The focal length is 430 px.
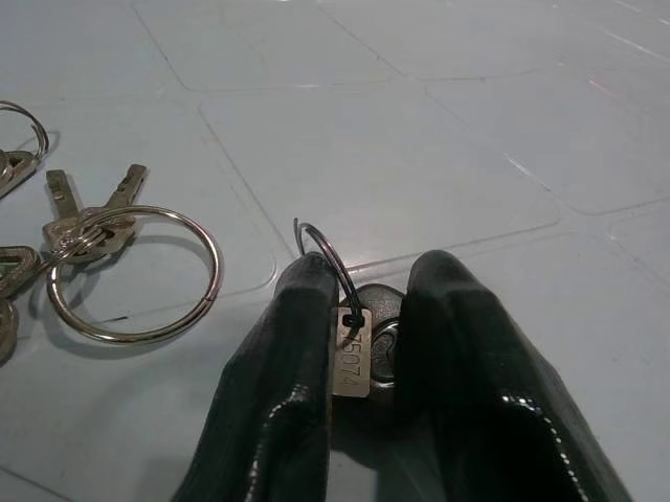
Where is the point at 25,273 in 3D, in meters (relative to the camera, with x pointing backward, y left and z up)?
(-0.101, 0.074, -0.007)

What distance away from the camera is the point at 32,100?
0.497 ft

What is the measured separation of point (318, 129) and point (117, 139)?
0.235 feet

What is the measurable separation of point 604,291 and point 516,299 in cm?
3.3

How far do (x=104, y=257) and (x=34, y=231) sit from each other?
2.1 centimetres

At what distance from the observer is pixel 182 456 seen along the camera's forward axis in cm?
8.2

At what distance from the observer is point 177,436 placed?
0.276 ft

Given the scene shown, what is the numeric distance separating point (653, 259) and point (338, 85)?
0.141 metres

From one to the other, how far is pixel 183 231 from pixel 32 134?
67mm

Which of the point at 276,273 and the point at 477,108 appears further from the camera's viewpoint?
the point at 477,108

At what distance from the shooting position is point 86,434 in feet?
0.269

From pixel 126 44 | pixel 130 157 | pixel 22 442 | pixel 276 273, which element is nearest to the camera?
pixel 22 442

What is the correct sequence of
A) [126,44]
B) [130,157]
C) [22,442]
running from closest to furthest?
[22,442]
[130,157]
[126,44]

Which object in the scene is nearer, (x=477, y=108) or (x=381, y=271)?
(x=381, y=271)

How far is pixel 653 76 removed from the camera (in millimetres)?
259

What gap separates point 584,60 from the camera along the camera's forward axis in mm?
263

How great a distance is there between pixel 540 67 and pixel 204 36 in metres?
0.186

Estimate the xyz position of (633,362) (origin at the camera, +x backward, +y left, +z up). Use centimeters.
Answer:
(-11.2, -7.9, -3.2)

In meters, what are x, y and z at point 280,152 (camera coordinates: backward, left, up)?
(-0.153, 0.020, 0.033)

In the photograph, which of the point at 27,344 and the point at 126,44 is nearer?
the point at 27,344

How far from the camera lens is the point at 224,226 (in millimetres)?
124

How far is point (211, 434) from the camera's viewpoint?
0.202 ft

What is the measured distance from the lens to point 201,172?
0.457 feet
